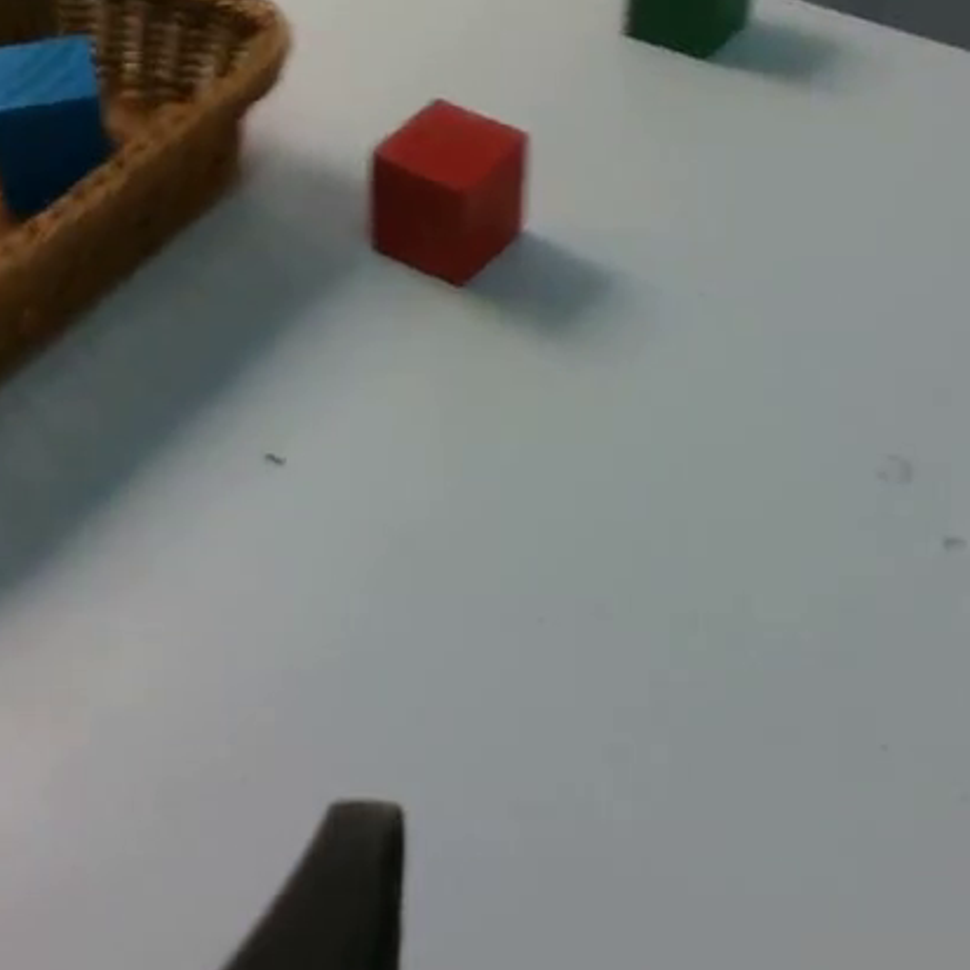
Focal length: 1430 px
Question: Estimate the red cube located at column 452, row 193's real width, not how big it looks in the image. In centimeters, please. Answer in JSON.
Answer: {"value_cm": 7.1}

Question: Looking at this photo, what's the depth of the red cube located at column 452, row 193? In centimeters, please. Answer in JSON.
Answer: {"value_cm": 58.5}

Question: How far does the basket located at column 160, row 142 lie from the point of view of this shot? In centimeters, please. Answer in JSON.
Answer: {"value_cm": 57.7}

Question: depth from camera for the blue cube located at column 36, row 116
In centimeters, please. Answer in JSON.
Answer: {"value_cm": 59.7}

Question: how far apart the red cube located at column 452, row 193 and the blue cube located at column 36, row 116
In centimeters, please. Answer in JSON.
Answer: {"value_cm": 17.6}

